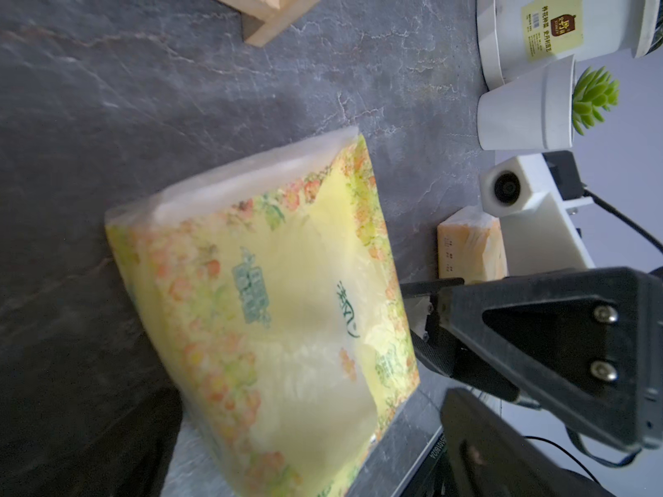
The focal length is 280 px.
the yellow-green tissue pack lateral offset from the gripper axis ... left by 1.5 cm
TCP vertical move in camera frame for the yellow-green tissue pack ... up
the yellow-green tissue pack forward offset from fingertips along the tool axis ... 0.6 cm
